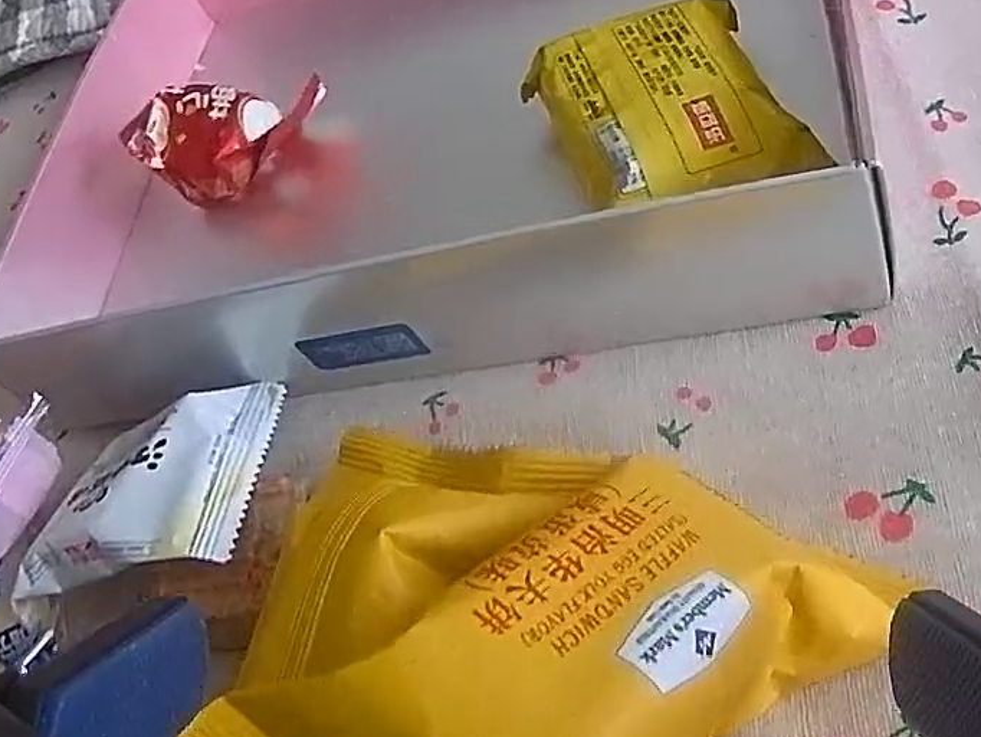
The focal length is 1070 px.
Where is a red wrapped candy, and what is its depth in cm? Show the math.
Pixel: (213, 133)
Edges: (220, 85), (226, 207)
Size in pixels = √((226 − 220)² + (207 − 85)²) = 122 px
True size ≈ 3.9 cm
Depth = focal length × true size ÷ size in pixels = 1070 × 3.9 ÷ 122 = 34.2 cm
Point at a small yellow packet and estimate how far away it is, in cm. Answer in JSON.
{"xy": [666, 97], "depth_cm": 24.9}
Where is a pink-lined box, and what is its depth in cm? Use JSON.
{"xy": [443, 313], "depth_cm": 24.3}
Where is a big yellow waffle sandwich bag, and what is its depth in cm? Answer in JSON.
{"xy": [530, 644], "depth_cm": 15.1}
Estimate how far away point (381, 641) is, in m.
0.180
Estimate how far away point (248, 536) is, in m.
0.234
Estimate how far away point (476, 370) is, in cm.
26.1
